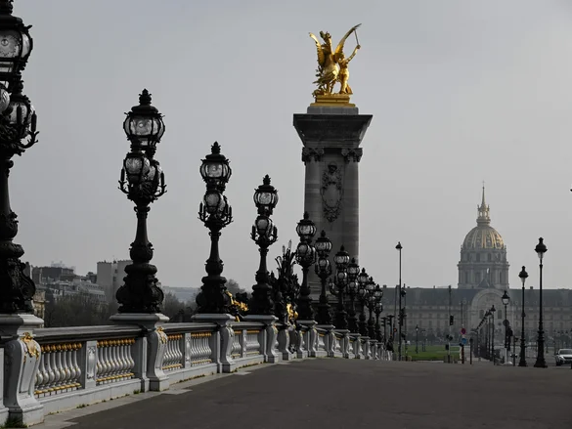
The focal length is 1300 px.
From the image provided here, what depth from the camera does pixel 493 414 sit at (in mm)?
18215

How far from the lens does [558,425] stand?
16.8 metres

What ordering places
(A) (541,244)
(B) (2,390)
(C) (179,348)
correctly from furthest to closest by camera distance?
(A) (541,244) > (C) (179,348) > (B) (2,390)

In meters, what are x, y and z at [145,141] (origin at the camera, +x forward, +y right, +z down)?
(22.13, -2.39, -1.25)

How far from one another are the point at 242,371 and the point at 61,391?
474 inches

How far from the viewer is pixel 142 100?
873 inches

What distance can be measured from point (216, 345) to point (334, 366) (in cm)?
606

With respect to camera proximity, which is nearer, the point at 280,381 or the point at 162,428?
the point at 162,428

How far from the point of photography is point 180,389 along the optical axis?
21696 millimetres

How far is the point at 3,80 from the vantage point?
49.8ft

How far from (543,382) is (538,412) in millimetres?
8357

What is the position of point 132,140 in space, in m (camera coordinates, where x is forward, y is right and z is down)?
(22.10, -2.61, -1.26)

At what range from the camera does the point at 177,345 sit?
78.4 ft

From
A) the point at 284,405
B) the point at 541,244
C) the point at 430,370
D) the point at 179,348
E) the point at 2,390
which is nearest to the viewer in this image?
the point at 2,390

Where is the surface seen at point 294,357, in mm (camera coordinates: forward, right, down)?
(39939, 270, 4377)

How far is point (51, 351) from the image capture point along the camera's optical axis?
1611cm

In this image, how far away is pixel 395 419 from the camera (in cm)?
1708

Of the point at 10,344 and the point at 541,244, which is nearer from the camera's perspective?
the point at 10,344

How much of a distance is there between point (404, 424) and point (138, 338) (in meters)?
5.70

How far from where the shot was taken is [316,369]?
3036cm

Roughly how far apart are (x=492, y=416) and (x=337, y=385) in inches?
252

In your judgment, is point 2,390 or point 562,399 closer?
point 2,390

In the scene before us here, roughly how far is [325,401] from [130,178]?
5.03 meters
